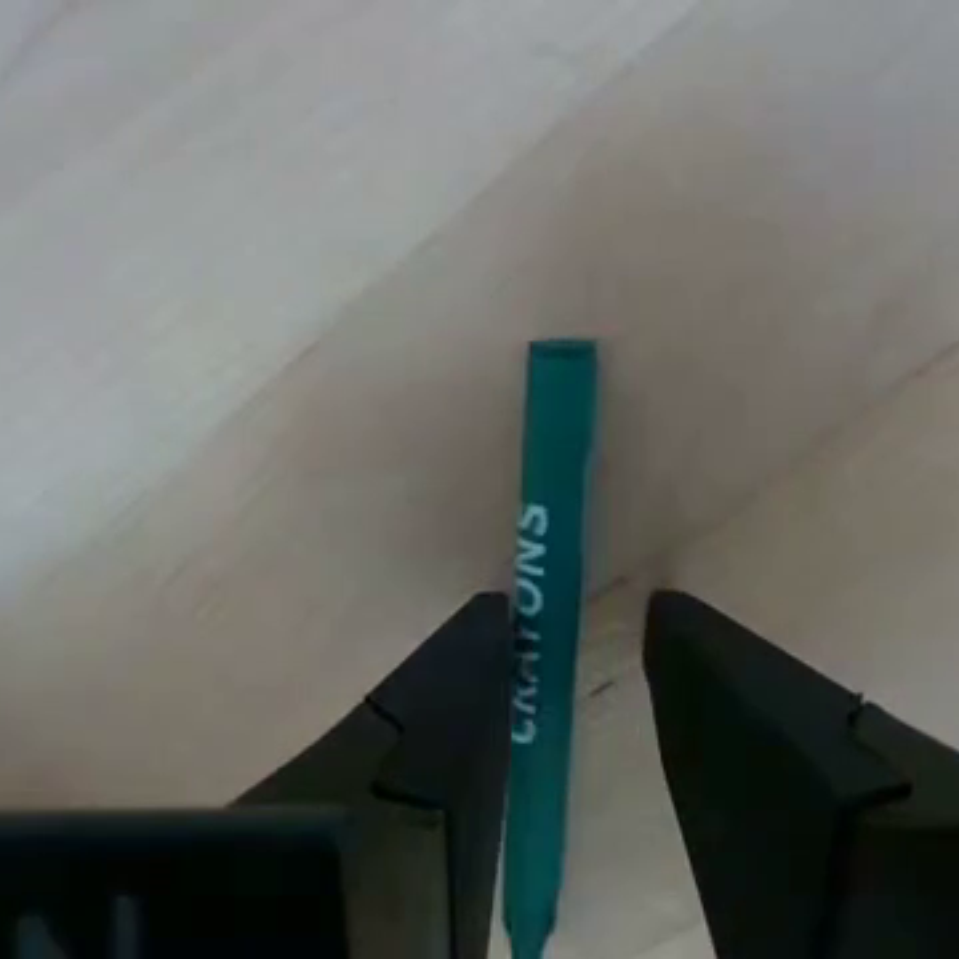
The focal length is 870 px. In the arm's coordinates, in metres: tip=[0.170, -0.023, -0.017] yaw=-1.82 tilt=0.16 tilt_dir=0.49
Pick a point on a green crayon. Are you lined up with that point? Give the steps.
Green crayon: pixel (534, 627)
Going straight down, the gripper lands at: (577, 639)
Gap right in the image: about -0.005 m
Gap up in the image: about 0.005 m
Image right, in the arm's axes = (cos(yaw), sin(yaw)) = (cos(-1.82), sin(-1.82)) = (-0.247, -0.969)
Image up, in the arm's axes = (-sin(yaw), cos(yaw)) = (0.969, -0.247)
Move = gap right * image right + gap up * image up = -0.005 * (-0.247, -0.969) + 0.005 * (0.969, -0.247) = (0.006, 0.004) m
New position = tip + move = (0.170, -0.023) + (0.006, 0.004) = (0.176, -0.019) m
Length of the move = sqrt(0.006^2 + 0.004^2) = 0.007 m
Lined up (within 0.02 m)? 0.007 < 0.02, so yes
